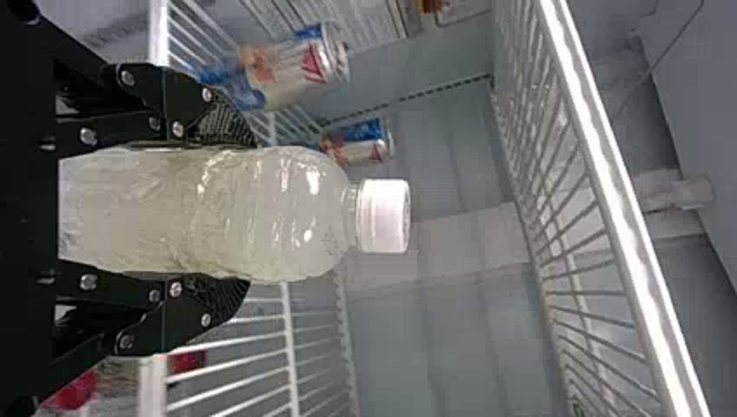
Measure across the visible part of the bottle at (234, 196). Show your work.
Physical span ≈ 4.9 cm
Opposite edges: (234, 150), (234, 275)
Span in pixels = 275 − 150 = 125 px
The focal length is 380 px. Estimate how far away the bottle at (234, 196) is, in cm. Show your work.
Distance from the camera = focal length × physical span / span in pixels = 380 × 4.9 / 125 = 14.9 cm
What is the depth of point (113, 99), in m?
0.12
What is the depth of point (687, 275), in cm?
44.5
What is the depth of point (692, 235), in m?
0.45
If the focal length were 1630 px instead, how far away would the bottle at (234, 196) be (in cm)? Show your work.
Distance from the camera = focal length × physical span / span in pixels = 1630 × 4.9 / 125 = 63.9 cm
